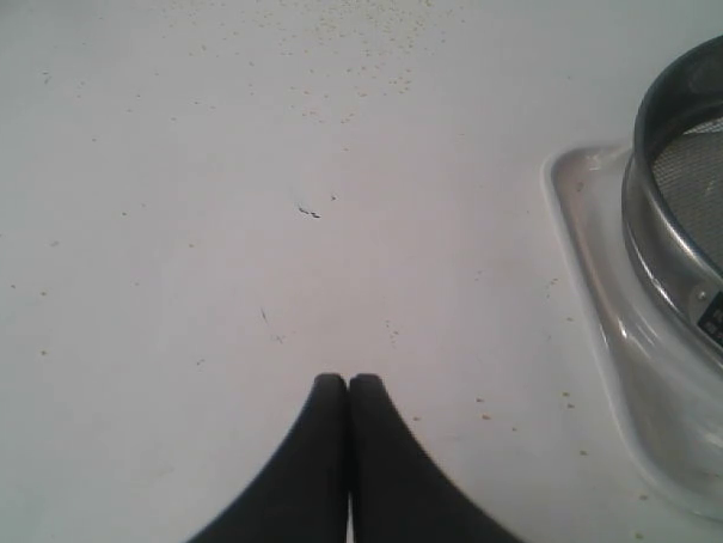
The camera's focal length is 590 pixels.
1. fingers to the sieve at <673, 174> how far
Answer in centimeters. Return JSON.
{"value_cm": 25.3}
